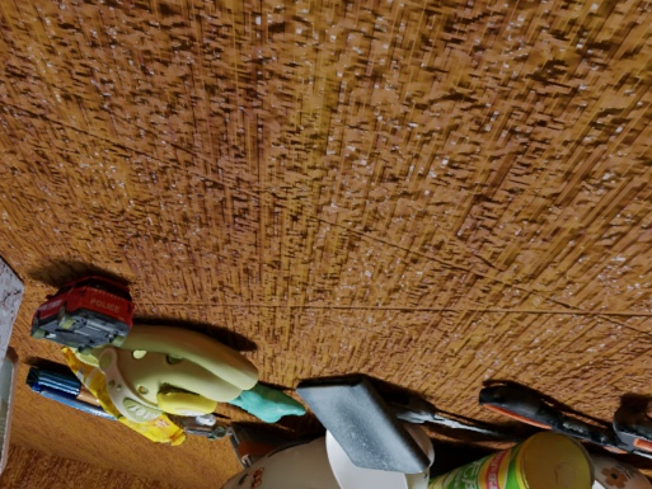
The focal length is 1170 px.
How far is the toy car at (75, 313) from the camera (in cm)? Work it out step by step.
Opposite edges: (34, 313), (133, 312)
Actual size ~ 7.4 cm
Size in pixels = sqrt((133 - 34)**2 + (313 - 312)**2) = 99 px
Distance from the camera = focal length * actual size / size in pixels = 1170 * 7.4 / 99 = 87.5 cm
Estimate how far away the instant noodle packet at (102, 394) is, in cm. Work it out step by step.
Opposite edges: (62, 353), (180, 444)
Actual size ~ 14.5 cm
Size in pixels = sqrt((180 - 62)**2 + (444 - 353)**2) = 149 px
Distance from the camera = focal length * actual size / size in pixels = 1170 * 14.5 / 149 = 113.9 cm
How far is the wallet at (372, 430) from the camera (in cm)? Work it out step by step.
Opposite edges: (298, 384), (430, 464)
Actual size ~ 13.3 cm
Size in pixels = sqrt((430 - 298)**2 + (464 - 384)**2) = 154 px
Distance from the camera = focal length * actual size / size in pixels = 1170 * 13.3 / 154 = 101.0 cm
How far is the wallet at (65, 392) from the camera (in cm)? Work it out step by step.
Opposite edges: (25, 382), (115, 418)
Actual size ~ 11.6 cm
Size in pixels = sqrt((115 - 25)**2 + (418 - 382)**2) = 97 px
Distance from the camera = focal length * actual size / size in pixels = 1170 * 11.6 / 97 = 139.9 cm
